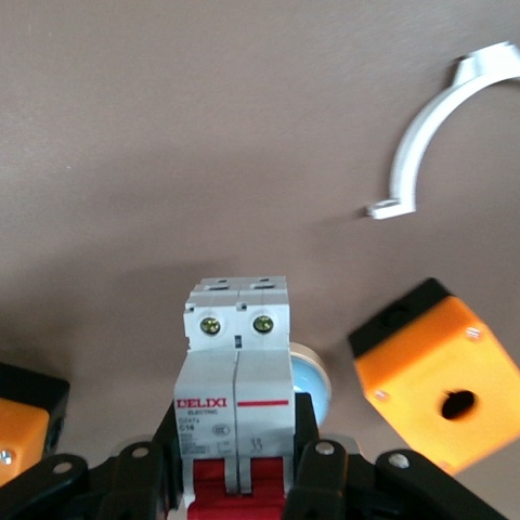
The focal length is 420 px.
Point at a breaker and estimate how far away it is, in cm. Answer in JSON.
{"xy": [235, 387], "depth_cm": 12.9}
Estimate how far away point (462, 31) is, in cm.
22.1
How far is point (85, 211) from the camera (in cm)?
25.5
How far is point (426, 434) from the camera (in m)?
0.231
